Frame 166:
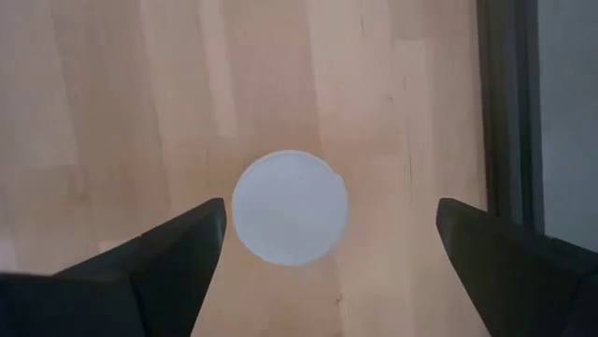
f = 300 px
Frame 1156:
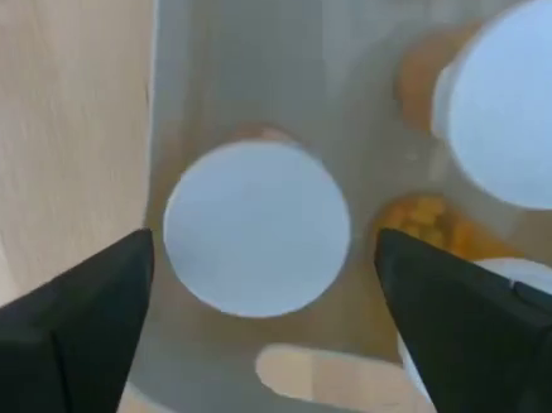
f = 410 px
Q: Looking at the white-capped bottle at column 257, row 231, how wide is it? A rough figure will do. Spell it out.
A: Four centimetres
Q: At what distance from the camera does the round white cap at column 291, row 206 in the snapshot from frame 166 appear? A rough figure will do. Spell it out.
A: Eleven centimetres
